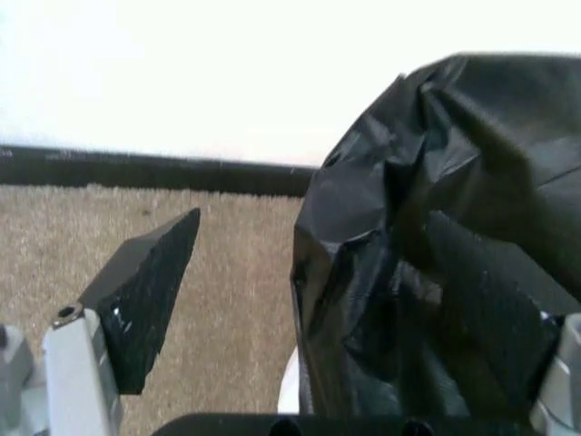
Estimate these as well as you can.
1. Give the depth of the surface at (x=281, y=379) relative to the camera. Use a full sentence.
The z-distance from the camera to the surface at (x=281, y=379) is 0.385 m.
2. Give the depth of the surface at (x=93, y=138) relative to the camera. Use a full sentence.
The z-distance from the camera to the surface at (x=93, y=138) is 0.358 m.
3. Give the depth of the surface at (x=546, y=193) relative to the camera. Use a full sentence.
The z-distance from the camera to the surface at (x=546, y=193) is 0.136 m.
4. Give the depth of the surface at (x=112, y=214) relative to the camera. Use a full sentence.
The z-distance from the camera to the surface at (x=112, y=214) is 0.408 m.
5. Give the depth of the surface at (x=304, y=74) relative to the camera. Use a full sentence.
The z-distance from the camera to the surface at (x=304, y=74) is 0.338 m.
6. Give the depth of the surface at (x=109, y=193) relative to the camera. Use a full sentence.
The z-distance from the camera to the surface at (x=109, y=193) is 0.419 m.
